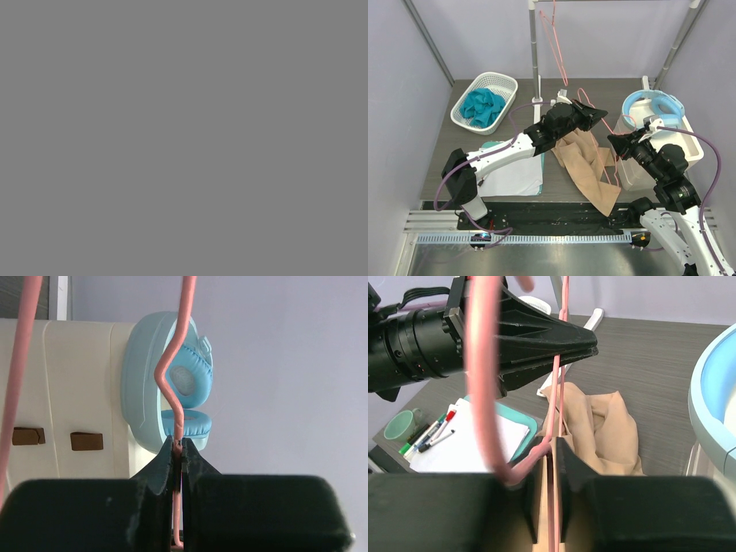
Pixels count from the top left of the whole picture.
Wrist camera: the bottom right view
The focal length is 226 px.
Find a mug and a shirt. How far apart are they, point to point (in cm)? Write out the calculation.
Mug: at (397, 427), depth ≈ 65.0 cm
Shirt: at (609, 425), depth ≈ 44.4 cm
Offset across the image ≈ 56.4 cm
Depth offset = 65.0 - 44.4 = 20.6 cm
Distance = √(offset across the image² + depth offset²) = √(56.4² + 20.6²) = 60.0 cm
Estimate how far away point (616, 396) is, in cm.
49.1
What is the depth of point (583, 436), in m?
0.393
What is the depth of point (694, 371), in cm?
16.8
